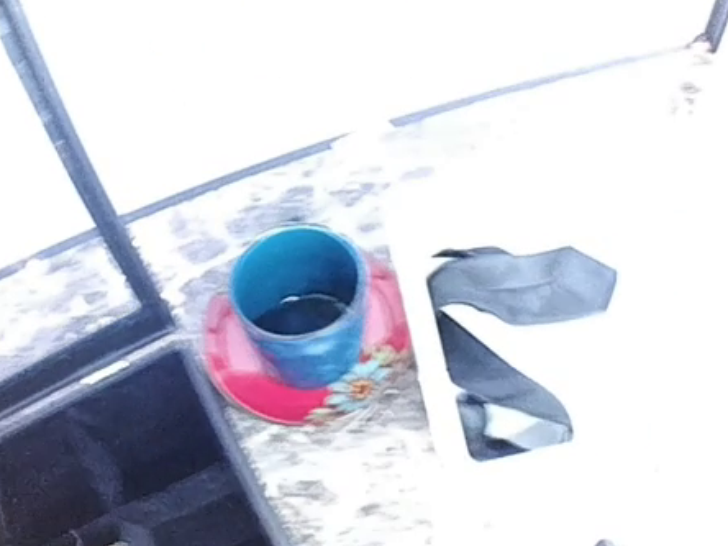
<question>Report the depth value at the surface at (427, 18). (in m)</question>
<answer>about 0.518 metres</answer>
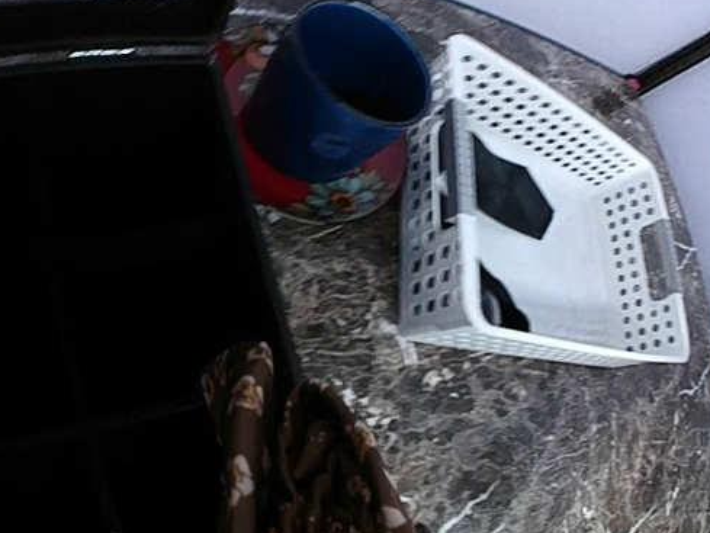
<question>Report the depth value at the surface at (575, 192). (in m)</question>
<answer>about 0.491 metres</answer>
